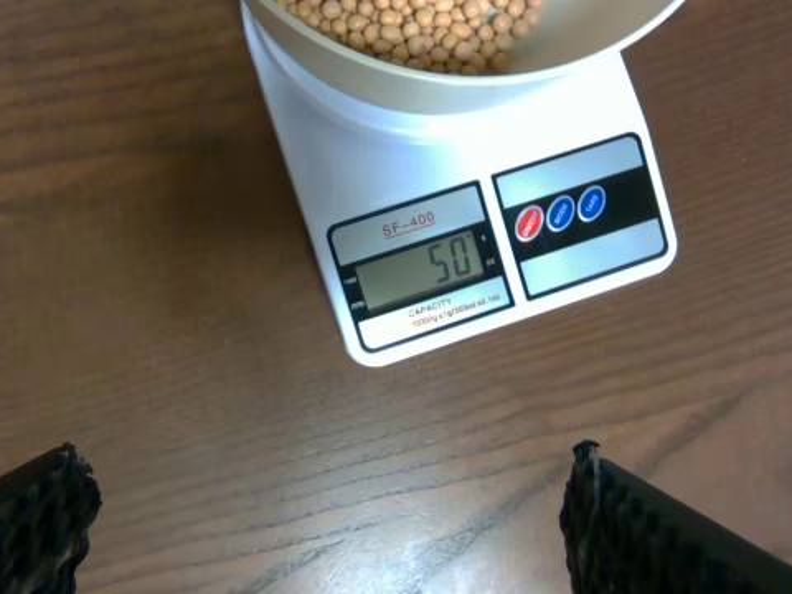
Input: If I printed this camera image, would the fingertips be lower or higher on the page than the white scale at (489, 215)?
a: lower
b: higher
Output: a
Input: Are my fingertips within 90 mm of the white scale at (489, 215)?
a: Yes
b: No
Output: b
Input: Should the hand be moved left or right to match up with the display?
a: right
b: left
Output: a
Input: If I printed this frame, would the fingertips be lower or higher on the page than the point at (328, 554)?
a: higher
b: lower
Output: a
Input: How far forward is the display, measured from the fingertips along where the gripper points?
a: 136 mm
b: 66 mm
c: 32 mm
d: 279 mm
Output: a
